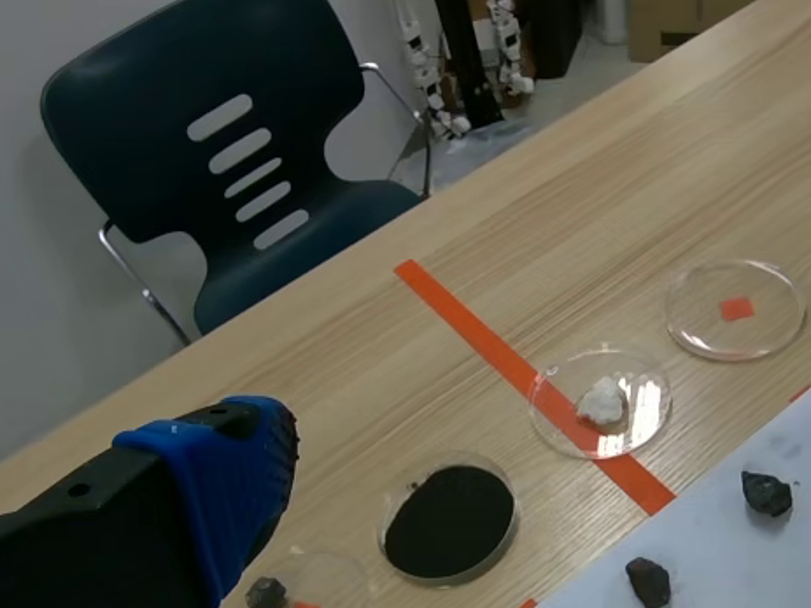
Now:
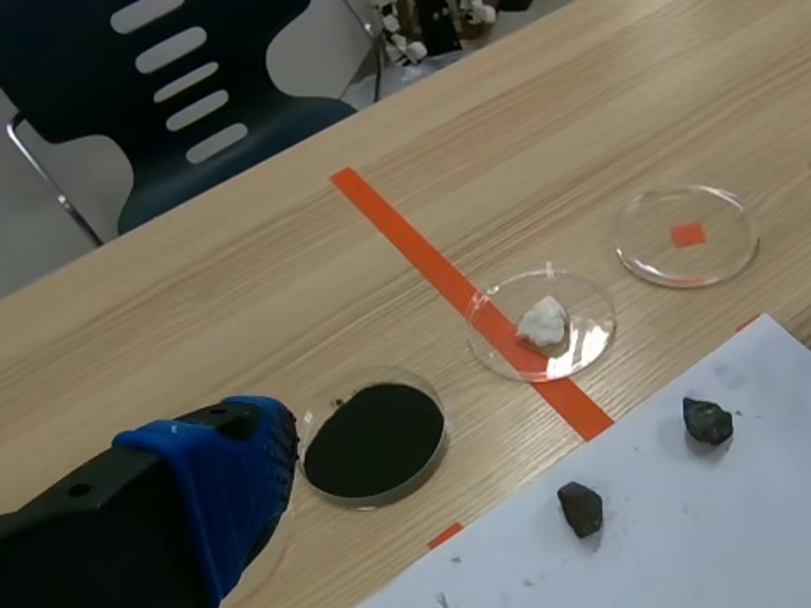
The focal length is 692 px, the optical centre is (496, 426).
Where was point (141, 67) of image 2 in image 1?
[213, 168]
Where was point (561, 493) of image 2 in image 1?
[629, 568]
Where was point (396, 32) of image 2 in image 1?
[441, 109]
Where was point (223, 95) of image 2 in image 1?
[286, 186]
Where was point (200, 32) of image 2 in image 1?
[265, 133]
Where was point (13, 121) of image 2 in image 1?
[104, 228]
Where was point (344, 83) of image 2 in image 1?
[393, 159]
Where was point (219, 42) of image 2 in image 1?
[282, 140]
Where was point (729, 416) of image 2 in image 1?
[787, 487]
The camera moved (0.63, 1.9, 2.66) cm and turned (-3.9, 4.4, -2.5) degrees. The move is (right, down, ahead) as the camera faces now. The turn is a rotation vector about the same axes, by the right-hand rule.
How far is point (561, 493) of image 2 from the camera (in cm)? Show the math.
Same point in image 1: (629, 568)
Lens distortion: small
Without the rotation = (629, 568) rotated by (3.9, -4.4, 2.5) degrees = (568, 523)
Shift in y = 523 - 493 = 30 px
Pixels from centre = 523 - 426 = 97 px
Depth = (focal length * move down - pixels from centre * move ahead) / shift = (692 * 1.9 - 97 * 2.66) / 30 = (1314.8 - 258.02) / 30 = 1056.78 / 30 = 35.2 cm
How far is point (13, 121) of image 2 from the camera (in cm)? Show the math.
Same point in image 1: (104, 228)
Lens distortion: small
Without the rotation = (104, 228) rotated by (3.9, -4.4, 2.5) degrees = (31, 145)
Shift in y = 145 - 121 = 24 px
Pixels from centre = 145 - 426 = -281 px
Depth = (focal length * move down - pixels from centre * move ahead) / shift = (692 * 1.9 - (-281) * 2.66) / 24 = (1314.8 - (-747.46)) / 24 = 2062.26 / 24 = 85.9 cm
